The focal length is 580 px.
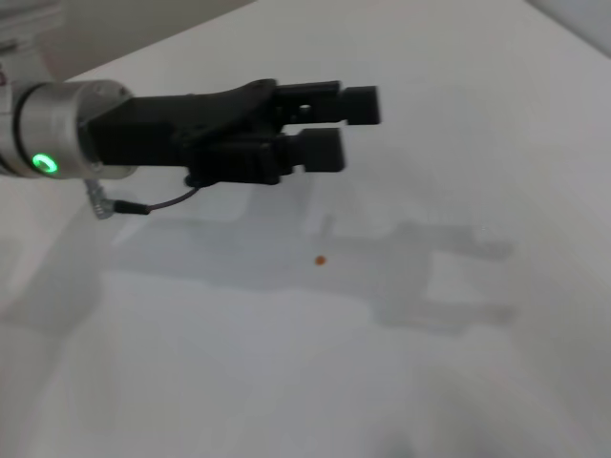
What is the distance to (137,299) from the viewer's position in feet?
1.50

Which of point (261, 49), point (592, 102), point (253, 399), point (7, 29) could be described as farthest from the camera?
point (261, 49)

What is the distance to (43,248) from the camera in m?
0.52

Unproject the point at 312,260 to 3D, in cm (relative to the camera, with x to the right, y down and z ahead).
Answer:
(0.1, 2.3, 43.9)

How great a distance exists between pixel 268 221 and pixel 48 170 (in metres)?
0.19

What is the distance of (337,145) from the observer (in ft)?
0.79

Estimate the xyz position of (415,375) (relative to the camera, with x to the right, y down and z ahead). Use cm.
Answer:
(6.5, 9.1, 36.2)

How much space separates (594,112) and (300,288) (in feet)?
0.90

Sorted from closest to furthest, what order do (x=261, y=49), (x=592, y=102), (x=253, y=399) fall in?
1. (x=253, y=399)
2. (x=592, y=102)
3. (x=261, y=49)

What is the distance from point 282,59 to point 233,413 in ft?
1.29

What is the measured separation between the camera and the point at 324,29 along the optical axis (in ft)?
2.11

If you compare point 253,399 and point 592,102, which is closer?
point 253,399

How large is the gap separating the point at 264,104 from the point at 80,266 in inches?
11.39

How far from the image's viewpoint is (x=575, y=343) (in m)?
0.35

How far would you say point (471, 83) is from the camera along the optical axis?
524 millimetres

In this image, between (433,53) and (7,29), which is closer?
(7,29)

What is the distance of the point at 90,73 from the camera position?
2.307 feet

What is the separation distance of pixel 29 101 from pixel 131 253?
0.646 feet

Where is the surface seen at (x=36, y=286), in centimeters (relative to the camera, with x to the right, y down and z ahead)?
(-23.3, 4.8, 49.5)

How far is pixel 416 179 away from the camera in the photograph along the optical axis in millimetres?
465

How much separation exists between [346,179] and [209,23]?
34.7 centimetres

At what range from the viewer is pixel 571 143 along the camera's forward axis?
0.45 m

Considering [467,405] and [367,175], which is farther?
[367,175]
